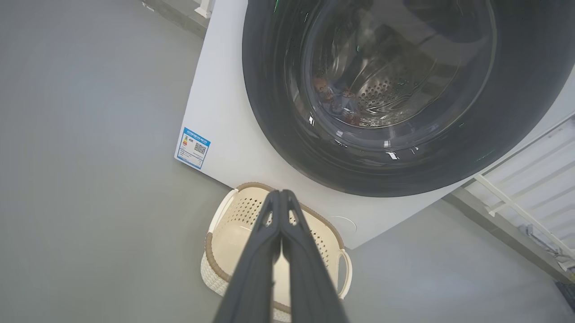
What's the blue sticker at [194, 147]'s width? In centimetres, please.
about 7.1 centimetres
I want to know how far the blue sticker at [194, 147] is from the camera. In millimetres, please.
about 532 millimetres
